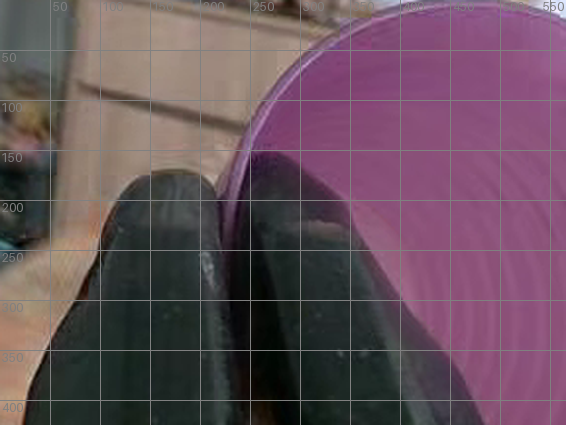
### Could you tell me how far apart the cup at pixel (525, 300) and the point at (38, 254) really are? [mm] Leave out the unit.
475

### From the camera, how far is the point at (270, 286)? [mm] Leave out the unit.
71

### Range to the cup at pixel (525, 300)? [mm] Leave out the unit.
141

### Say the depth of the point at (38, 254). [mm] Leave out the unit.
565

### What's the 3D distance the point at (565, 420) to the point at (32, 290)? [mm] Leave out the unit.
443

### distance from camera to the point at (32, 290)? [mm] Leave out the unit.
521

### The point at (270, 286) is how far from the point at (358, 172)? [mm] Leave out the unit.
72

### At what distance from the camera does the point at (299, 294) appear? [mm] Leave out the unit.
69

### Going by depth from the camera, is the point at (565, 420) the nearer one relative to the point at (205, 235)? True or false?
False

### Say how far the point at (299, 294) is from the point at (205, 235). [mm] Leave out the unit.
10

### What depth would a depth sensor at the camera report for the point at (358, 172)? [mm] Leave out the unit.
141

